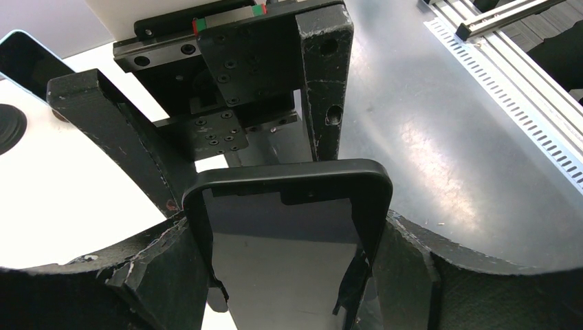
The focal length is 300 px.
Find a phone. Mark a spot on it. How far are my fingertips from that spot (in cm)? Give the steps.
Where the fingertips would meet: pixel (292, 205), depth ~ 14.9 cm
Phone: pixel (31, 64), depth ~ 46.2 cm
Forward = object depth - fingertip depth = 46.2 - 14.9 = 31.3 cm
Right of the fingertips ~ -41.4 cm
Down from the fingertips ~ -18.0 cm
Straight-line distance = sqrt(forward**2 + right**2 + down**2) = sqrt(31.3**2 + (-41.4)**2 + (-18.0)**2) = 54.9 cm
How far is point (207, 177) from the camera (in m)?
0.100
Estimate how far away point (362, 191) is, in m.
0.102
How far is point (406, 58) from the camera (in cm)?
59.1
